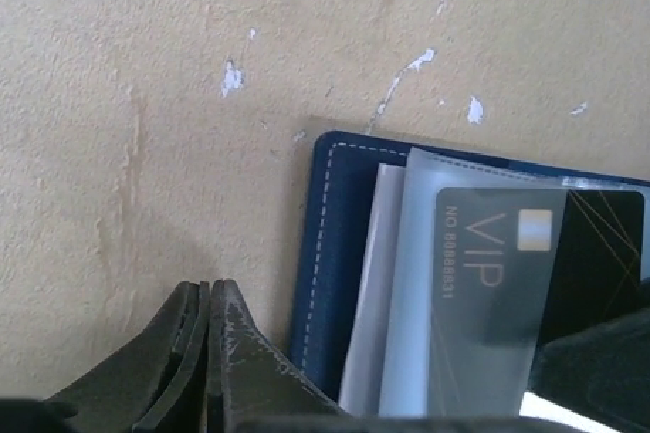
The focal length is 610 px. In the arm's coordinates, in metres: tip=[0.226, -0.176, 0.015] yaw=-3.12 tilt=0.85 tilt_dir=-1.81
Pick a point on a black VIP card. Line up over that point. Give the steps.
Black VIP card: pixel (535, 246)
Spot straight below the gripper: (204, 290)
Offset right in the picture ≈ 0.085 m
Offset up in the picture ≈ 0.010 m
Picture right, in the arm's axes = (cos(yaw), sin(yaw)) = (cos(-3.12), sin(-3.12)) = (-1.000, -0.022)
Picture up, in the arm's axes = (-sin(yaw), cos(yaw)) = (0.022, -1.000)
Move = offset right * picture right + offset up * picture up = 0.085 * (-1.000, -0.022) + 0.010 * (0.022, -1.000) = (-0.085, -0.012) m
New position = tip + move = (0.226, -0.176) + (-0.085, -0.012) = (0.141, -0.188) m
Length of the move = sqrt((-0.085)^2 + (-0.012)^2) = 0.086 m
Lined up already (within 0.02 m)? 0.086 >= 0.02, so no
